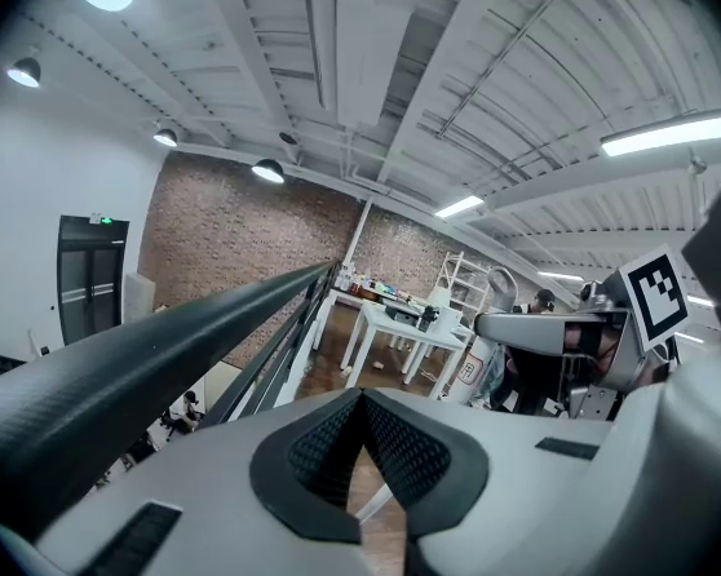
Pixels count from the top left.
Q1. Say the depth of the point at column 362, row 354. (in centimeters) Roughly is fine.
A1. 133 cm

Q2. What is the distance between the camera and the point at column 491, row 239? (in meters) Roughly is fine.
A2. 3.72 m

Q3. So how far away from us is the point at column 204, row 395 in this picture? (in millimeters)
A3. 2817 mm

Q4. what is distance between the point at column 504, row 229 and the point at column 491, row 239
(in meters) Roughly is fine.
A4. 0.56 m

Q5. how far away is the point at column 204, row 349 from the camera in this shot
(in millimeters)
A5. 164 mm

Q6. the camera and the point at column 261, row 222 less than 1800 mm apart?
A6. no

